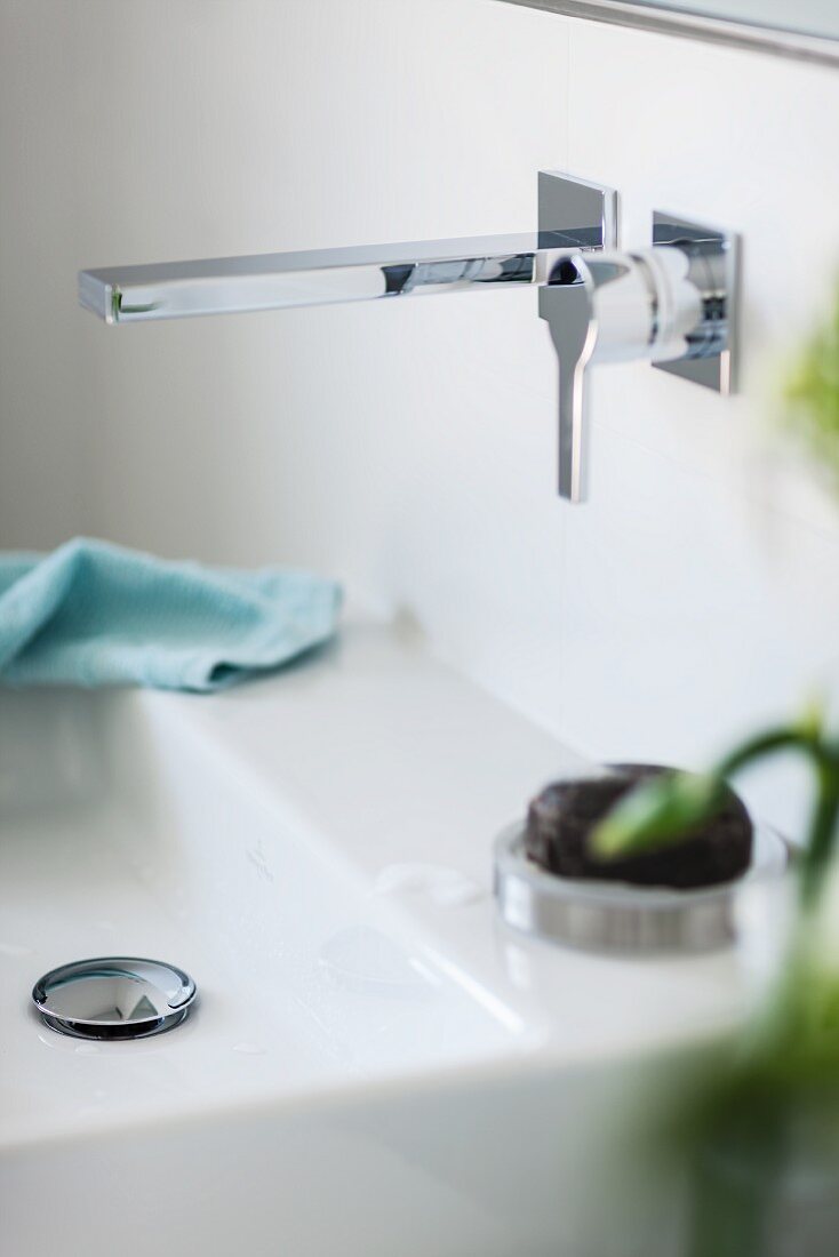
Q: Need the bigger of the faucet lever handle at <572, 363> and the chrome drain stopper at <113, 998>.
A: The faucet lever handle
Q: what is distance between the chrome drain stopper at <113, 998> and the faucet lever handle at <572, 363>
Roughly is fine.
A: 13in
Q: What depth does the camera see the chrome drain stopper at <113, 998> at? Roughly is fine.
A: 44in
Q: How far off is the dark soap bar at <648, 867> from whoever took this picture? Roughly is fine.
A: 36in
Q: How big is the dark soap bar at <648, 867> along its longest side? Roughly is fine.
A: 3in
